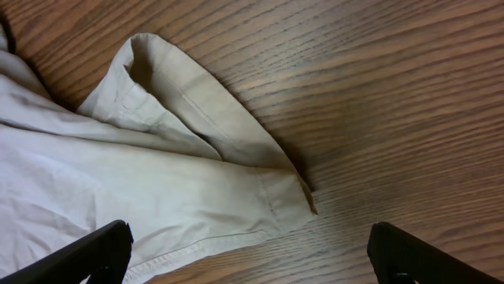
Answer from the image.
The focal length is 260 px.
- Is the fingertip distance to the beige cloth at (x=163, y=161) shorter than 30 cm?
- Yep
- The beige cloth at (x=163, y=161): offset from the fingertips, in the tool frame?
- 7.5 cm to the left, 3.6 cm down, 12.0 cm forward
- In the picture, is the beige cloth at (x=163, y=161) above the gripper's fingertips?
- Yep
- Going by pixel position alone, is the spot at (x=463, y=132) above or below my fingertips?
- Above
